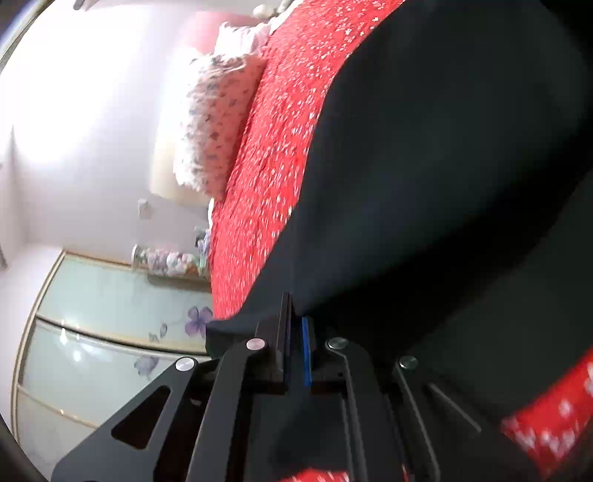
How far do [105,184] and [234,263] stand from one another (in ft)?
6.054

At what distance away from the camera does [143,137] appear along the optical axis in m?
1.388

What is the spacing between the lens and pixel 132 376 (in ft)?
3.940

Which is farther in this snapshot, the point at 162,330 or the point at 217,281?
the point at 162,330

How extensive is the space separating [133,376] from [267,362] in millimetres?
1988

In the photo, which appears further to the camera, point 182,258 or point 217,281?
point 182,258

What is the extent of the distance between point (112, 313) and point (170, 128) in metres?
1.699

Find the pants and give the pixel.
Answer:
(444,186)

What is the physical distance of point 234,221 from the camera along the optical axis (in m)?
0.767

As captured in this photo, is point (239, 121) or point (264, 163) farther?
point (239, 121)

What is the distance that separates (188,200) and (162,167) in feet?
1.200

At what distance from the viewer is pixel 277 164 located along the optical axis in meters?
0.409

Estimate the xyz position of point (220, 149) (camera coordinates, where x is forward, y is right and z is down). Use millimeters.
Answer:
(929, -346, -413)

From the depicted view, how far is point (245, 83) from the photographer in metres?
0.771

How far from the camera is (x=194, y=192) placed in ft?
5.573

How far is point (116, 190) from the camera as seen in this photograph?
1.556 metres

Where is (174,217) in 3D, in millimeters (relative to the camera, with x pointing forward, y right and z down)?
(1892, -1132, -225)

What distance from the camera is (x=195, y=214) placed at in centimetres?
193.0
